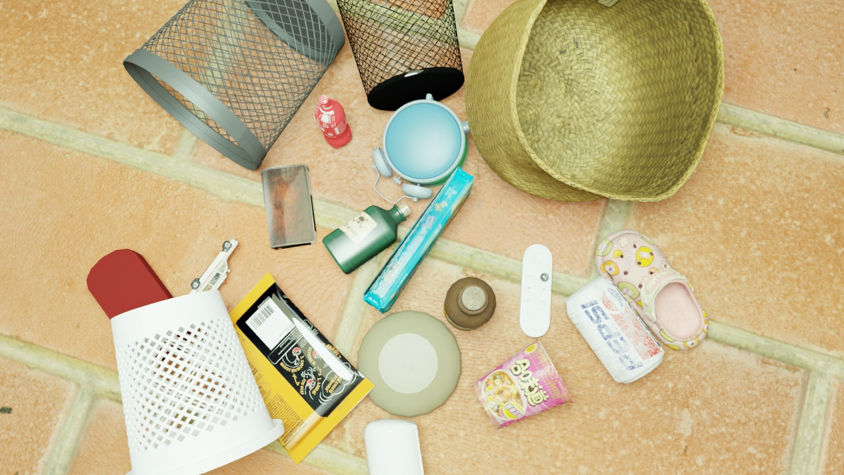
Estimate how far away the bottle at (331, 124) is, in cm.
87.1
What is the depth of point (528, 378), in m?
0.776
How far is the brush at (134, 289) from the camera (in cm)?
87.6
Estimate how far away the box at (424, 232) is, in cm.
86.0
